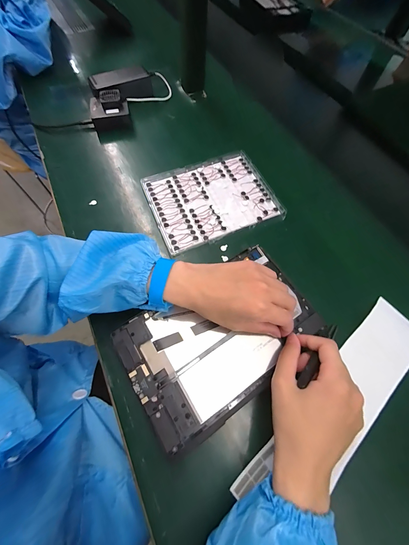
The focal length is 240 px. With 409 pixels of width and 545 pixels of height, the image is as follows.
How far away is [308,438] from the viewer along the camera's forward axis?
9.48 inches

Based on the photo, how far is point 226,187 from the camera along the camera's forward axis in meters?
0.437

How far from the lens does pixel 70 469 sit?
0.281 m

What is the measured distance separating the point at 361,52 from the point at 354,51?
0.099ft

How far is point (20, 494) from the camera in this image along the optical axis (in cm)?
24.4

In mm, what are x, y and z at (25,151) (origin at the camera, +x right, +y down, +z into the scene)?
(-633, -436, 817)

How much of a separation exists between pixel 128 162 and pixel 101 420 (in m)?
0.448

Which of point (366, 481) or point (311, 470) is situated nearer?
point (311, 470)

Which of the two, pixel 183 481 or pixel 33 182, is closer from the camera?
pixel 183 481

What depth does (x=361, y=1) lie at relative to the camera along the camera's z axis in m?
0.914

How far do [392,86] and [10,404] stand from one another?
3.134 ft

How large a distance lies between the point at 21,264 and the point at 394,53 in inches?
45.90

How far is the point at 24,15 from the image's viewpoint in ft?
1.652

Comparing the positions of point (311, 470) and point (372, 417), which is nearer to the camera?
point (311, 470)

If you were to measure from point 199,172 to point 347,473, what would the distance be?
0.493m

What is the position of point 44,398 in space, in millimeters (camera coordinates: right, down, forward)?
(-231, 176, 367)

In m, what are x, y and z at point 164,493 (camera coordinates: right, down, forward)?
(-0.042, 0.226, 0.278)

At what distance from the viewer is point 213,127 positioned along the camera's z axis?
1.645 ft

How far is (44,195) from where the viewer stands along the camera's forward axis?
1.270 metres

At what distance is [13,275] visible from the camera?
0.284 meters

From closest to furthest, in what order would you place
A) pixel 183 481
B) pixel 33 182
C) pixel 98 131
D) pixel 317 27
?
pixel 183 481 < pixel 98 131 < pixel 317 27 < pixel 33 182

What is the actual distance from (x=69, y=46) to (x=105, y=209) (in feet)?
2.177

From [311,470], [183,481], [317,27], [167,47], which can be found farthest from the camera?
[317,27]
